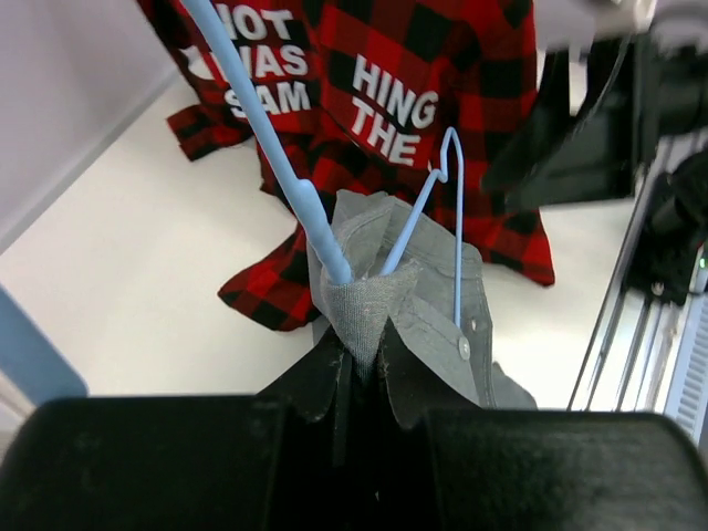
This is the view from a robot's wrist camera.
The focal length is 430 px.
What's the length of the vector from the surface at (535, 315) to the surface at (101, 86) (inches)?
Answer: Looks like 26.4 inches.
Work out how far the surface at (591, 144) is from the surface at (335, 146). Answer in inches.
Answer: About 13.2 inches, straight-line.
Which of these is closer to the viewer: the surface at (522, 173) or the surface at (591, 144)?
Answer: The surface at (591, 144) is closer.
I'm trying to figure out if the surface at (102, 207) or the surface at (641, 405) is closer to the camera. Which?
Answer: The surface at (641, 405) is nearer.
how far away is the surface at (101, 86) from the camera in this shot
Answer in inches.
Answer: It's about 24.2 inches away.
